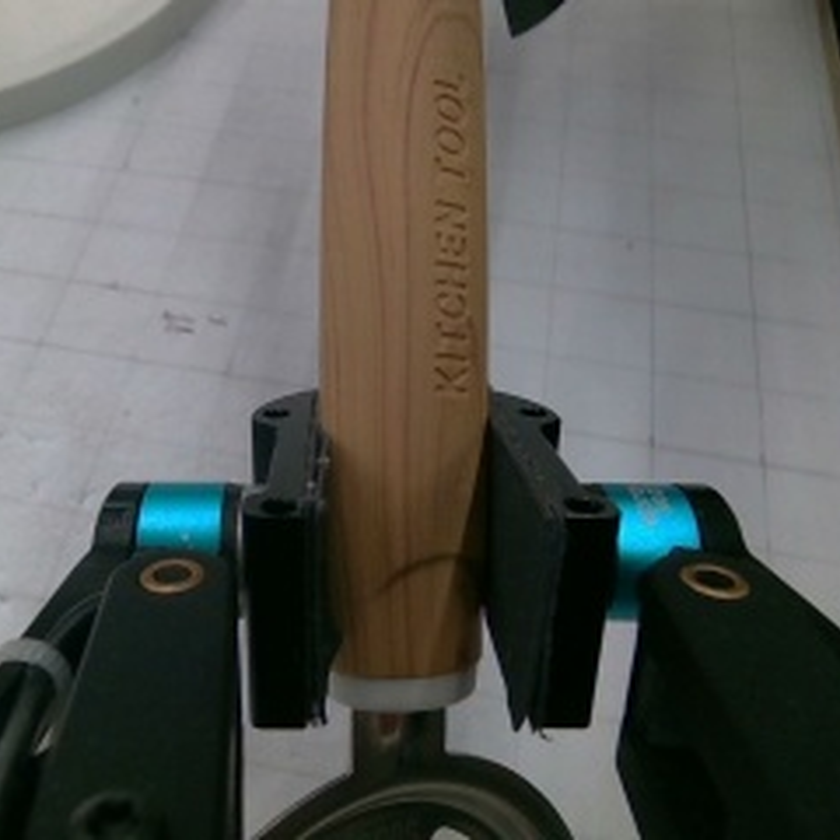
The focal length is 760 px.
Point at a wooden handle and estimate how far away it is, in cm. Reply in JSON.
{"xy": [404, 393], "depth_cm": 9.0}
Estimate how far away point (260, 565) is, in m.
0.07
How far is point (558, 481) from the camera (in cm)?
7.9
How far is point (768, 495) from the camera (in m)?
0.16
